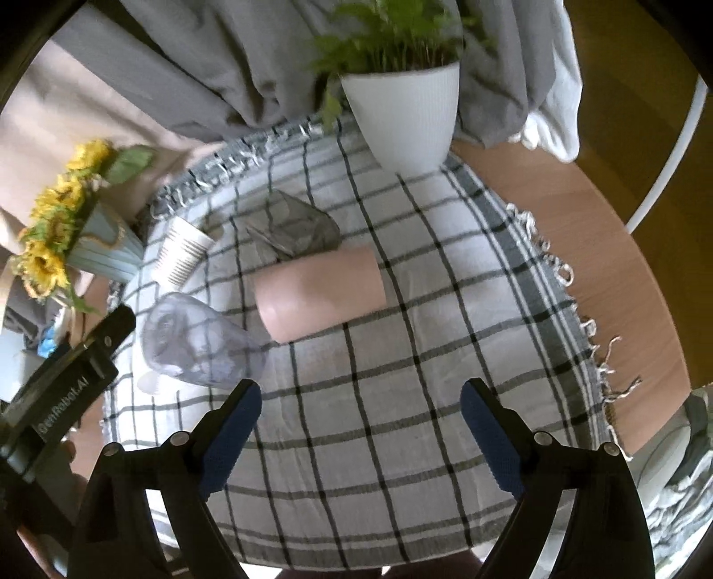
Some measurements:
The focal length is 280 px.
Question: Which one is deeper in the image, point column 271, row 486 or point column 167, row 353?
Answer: point column 271, row 486

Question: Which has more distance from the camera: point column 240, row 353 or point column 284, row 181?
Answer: point column 284, row 181

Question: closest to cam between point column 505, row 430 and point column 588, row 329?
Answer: point column 505, row 430

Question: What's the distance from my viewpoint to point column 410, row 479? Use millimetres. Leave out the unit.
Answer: 202

